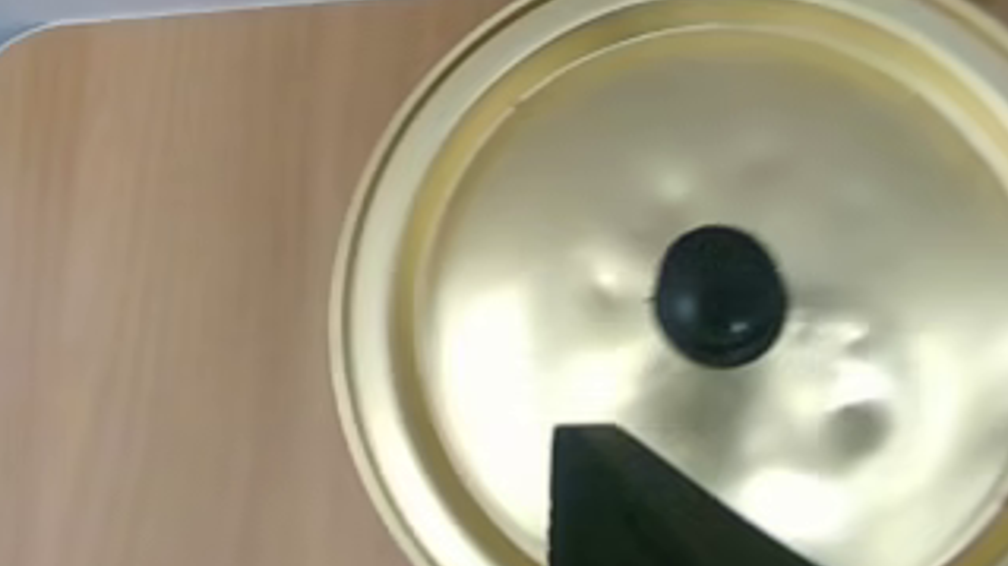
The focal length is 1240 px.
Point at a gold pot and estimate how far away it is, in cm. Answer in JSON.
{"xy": [750, 203], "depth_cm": 27.1}
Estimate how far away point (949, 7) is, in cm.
26.9
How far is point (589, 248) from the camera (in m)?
0.279
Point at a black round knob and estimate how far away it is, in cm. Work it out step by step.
Position in the image: (725, 305)
Endpoints: (665, 333), (772, 261)
Apparent size = sqrt((772 - 665)**2 + (333 - 261)**2) = 129 px
Physical size ~ 2.7 cm
Distance = focal length * physical size / apparent size = 1240 * 2.7 / 129 = 26.0 cm
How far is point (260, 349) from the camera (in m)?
0.382
